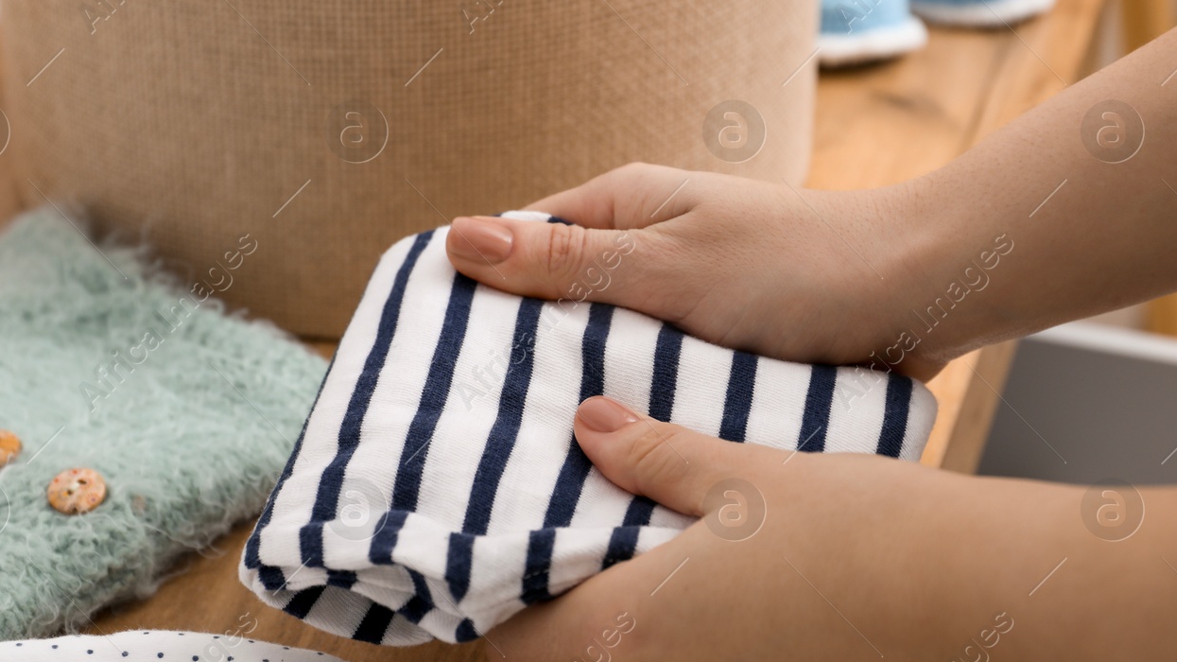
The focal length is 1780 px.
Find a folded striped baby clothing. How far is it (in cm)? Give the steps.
Position in the image: (502, 455)
Edge pixels: (248, 540), (926, 389)
Size in pixels = √((926 − 248)² + (540 − 389)²) = 695 px
Actual size ≈ 18.5 cm
Depth = focal length × actual size ÷ size in pixels = 1780 × 18.5 ÷ 695 = 47.4 cm
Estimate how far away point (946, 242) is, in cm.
51.6
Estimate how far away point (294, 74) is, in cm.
56.4
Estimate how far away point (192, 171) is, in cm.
59.7
